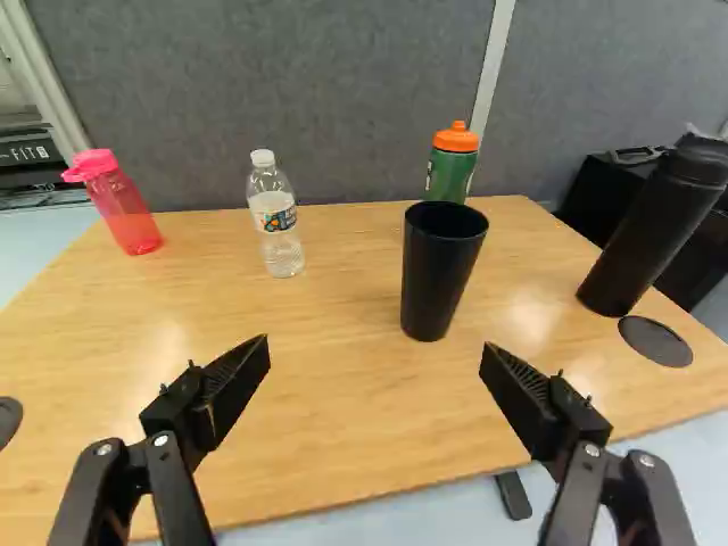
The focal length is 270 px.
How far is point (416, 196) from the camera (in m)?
0.74
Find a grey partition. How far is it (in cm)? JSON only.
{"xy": [274, 92], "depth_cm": 53.8}
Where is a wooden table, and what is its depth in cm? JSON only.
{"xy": [342, 432], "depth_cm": 27.6}
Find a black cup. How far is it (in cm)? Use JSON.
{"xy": [443, 274], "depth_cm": 28.0}
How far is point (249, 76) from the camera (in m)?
0.52
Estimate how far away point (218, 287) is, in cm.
43.9
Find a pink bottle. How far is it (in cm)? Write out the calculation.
Location: (117, 205)
Edge pixels: (100, 215), (135, 186)
Span in the image = √((135 − 100)² + (215 − 186)²) = 45 px
True span ≈ 7.2 cm
Distance from the camera = focal length × true span / span in the image = 270 × 7.2 / 45 = 43.2 cm
